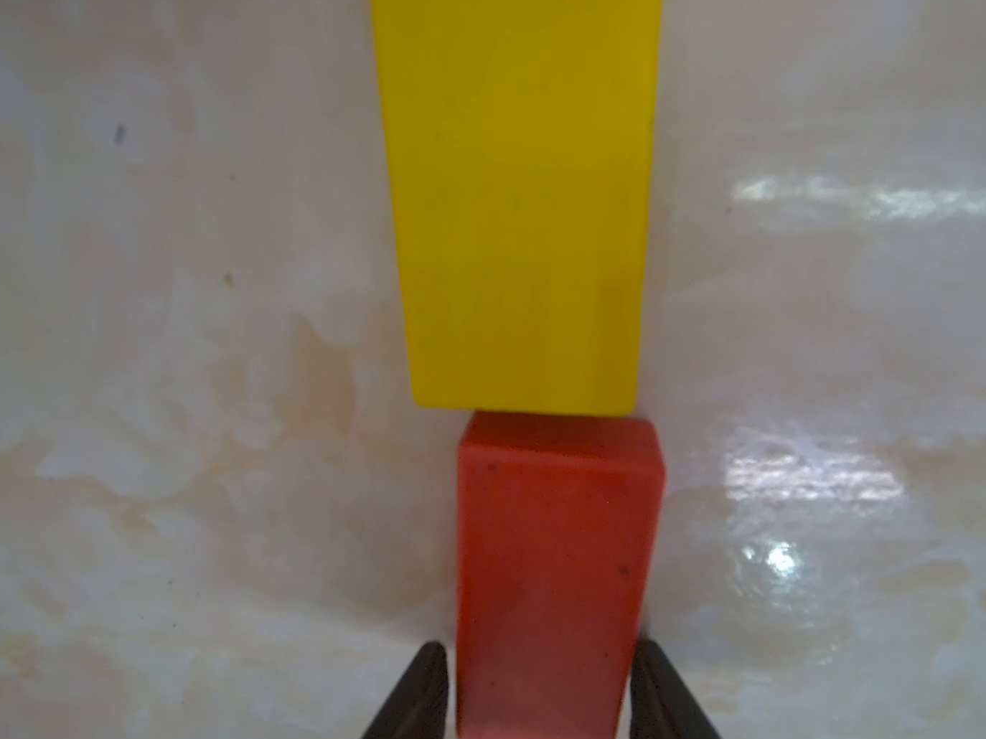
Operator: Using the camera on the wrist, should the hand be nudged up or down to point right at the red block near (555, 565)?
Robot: Up
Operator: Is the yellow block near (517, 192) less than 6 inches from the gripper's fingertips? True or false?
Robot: True
